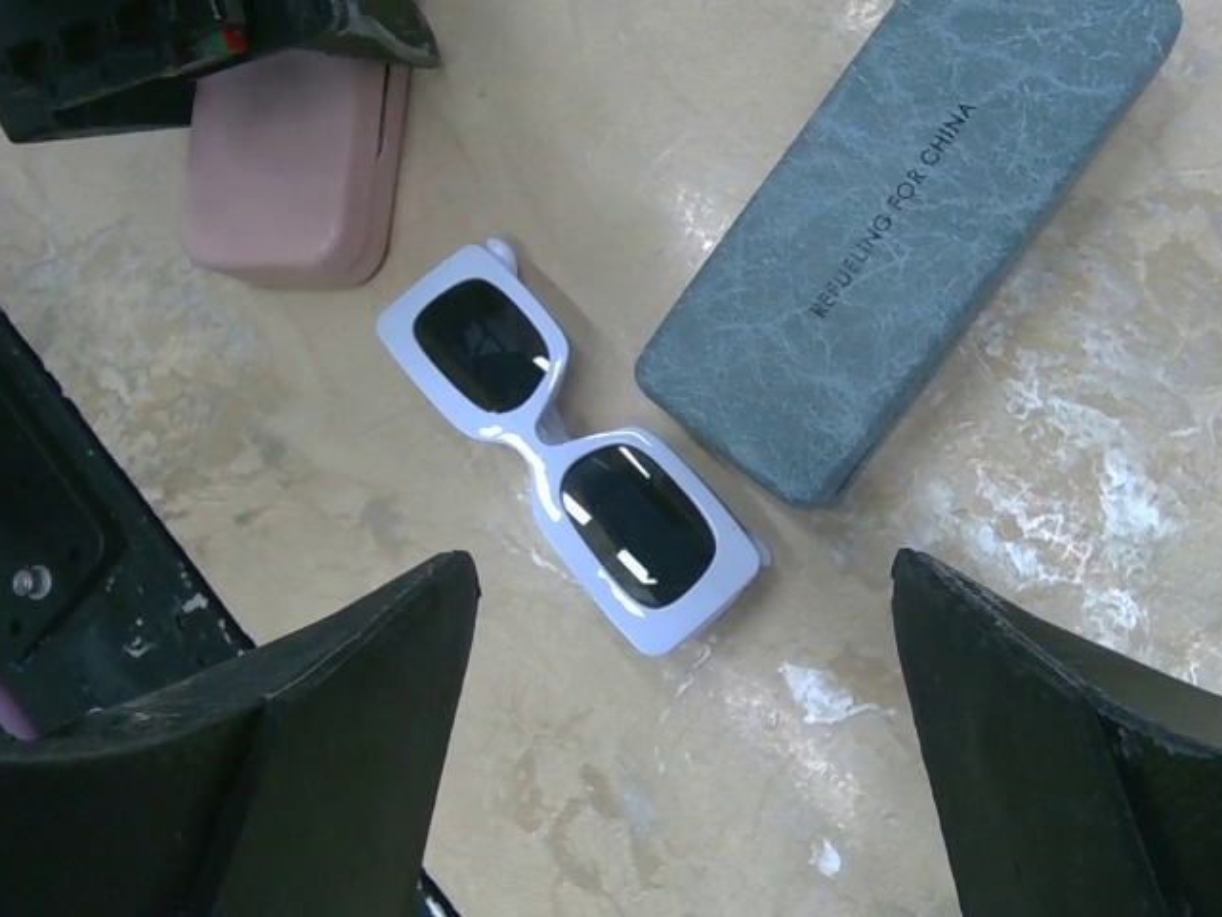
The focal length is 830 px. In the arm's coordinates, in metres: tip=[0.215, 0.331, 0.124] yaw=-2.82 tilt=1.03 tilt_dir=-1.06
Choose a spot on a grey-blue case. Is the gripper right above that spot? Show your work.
Grey-blue case: at (948, 142)
Where the gripper would land: (782, 620)
Error right in the picture ≈ 0.054 m
Error up in the picture ≈ 0.122 m
Picture right, in the arm's axes = (cos(yaw), sin(yaw)) = (cos(-2.82), sin(-2.82)) = (-0.949, -0.316)
Picture up, in the arm's axes = (-sin(yaw), cos(yaw)) = (0.316, -0.949)
Move = error right × picture right + error up × picture up = 0.054 × (-0.949, -0.316) + 0.122 × (0.316, -0.949) = (-0.013, -0.133) m
Target = tip + move = (0.215, 0.331) + (-0.013, -0.133) = (0.202, 0.198) m
Length of the move = √((-0.013)² + (-0.133)²) = 0.134 m
Lined up (within 0.02 m)? 0.134 ≥ 0.02, so no
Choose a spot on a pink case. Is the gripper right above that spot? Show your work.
Pink case: at (302, 113)
Where the gripper would land: (782, 620)
Error right in the picture ≈ -0.152 m
Error up in the picture ≈ 0.169 m
Picture right, in the arm's axes = (cos(yaw), sin(yaw)) = (cos(-2.82), sin(-2.82)) = (-0.949, -0.316)
Picture up, in the arm's axes = (-sin(yaw), cos(yaw)) = (0.316, -0.949)
Move = error right × picture right + error up × picture up = -0.152 × (-0.949, -0.316) + 0.169 × (0.316, -0.949) = (0.198, -0.112) m
Target = tip + move = (0.215, 0.331) + (0.198, -0.112) = (0.413, 0.219) m
Length of the move = √(0.198² + (-0.112)²) = 0.227 m
Lined up (within 0.02 m)? 0.227 ≥ 0.02, so no
